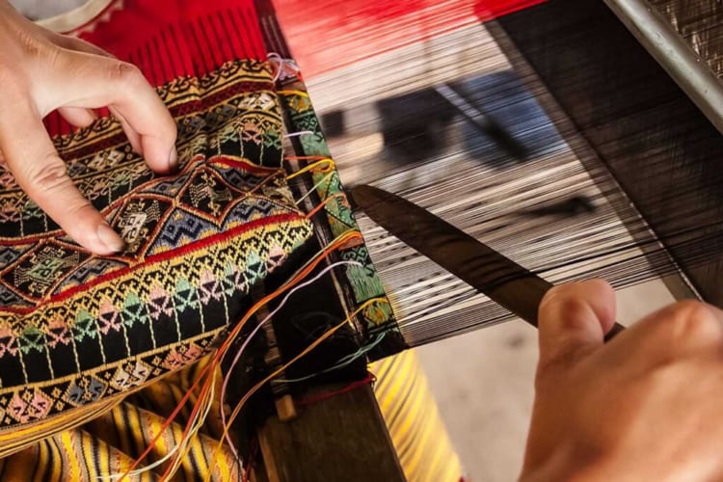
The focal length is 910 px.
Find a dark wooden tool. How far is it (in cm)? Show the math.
Location: (459, 253)
Opposite edges: (351, 189), (607, 339)
Span in the image = √((607 − 351)² + (339 − 189)²) = 297 px
Real span ≈ 19.0 cm
Depth = focal length × real span ÷ span in the image = 910 × 19.0 ÷ 297 = 58.2 cm
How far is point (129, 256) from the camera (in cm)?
59.9
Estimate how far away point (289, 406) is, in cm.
56.2
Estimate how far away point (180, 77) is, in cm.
73.9
